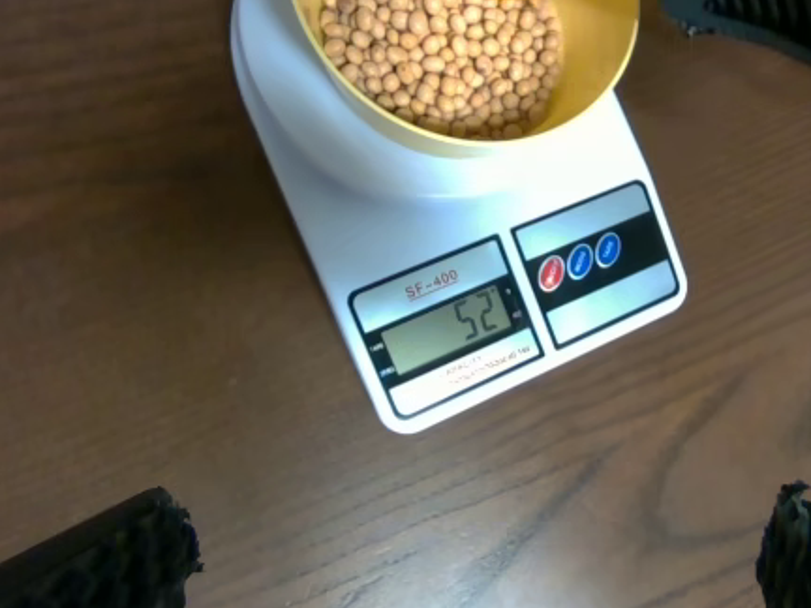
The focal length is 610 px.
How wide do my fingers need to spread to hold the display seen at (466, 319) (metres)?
0.019 metres
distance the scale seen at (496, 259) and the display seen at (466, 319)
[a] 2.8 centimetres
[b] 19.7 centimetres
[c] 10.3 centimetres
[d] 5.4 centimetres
a
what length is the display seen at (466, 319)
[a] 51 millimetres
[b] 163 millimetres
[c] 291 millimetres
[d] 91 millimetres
a
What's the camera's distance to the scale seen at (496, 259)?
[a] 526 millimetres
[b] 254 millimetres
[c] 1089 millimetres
b
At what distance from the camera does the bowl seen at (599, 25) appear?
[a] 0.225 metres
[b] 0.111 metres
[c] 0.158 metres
a
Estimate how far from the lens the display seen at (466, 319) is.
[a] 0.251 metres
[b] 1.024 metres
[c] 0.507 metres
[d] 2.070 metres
a
